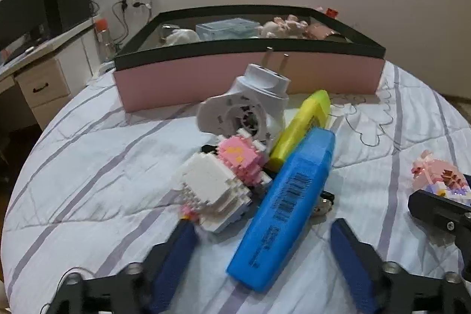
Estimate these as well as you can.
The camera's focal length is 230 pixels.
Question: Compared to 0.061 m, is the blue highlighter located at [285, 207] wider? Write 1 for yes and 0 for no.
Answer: 0

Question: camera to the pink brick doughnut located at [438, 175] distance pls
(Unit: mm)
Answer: 120 mm

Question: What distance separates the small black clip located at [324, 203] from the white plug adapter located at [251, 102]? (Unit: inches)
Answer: 2.9 in

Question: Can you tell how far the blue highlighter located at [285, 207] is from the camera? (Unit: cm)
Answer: 10.9 cm

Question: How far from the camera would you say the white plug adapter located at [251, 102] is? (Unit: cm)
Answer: 13.8 cm

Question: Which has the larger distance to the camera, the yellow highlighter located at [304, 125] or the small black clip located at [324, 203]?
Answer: the yellow highlighter

